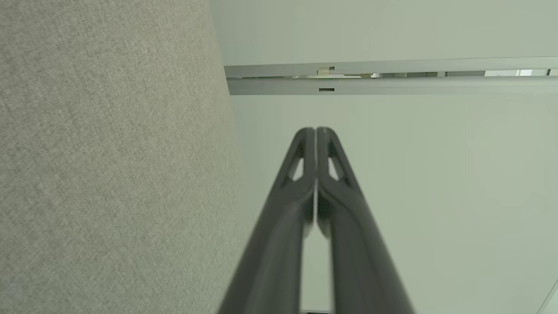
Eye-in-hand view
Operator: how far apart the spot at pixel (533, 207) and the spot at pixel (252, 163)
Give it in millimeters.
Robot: I'd say 768 mm.
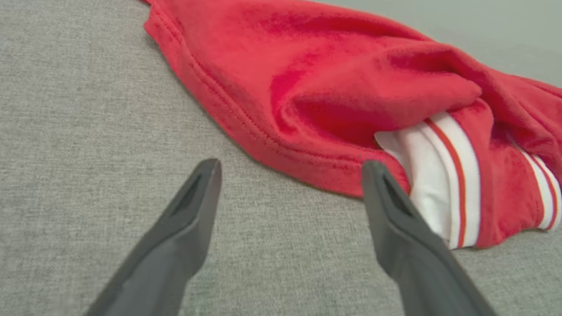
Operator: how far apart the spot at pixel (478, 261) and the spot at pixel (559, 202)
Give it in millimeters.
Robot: I'd say 67 mm.
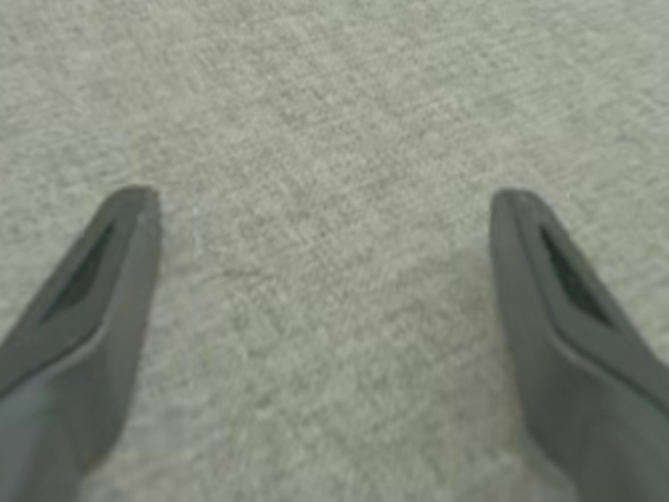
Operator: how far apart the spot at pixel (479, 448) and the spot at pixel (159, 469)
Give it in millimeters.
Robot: I'd say 33 mm.
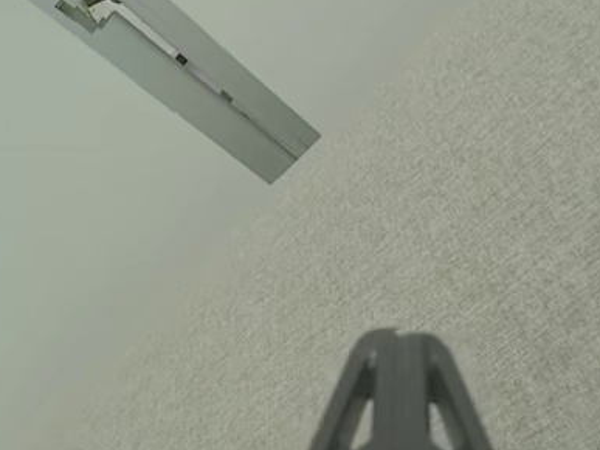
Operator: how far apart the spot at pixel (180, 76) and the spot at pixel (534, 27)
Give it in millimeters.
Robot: I'd say 461 mm.
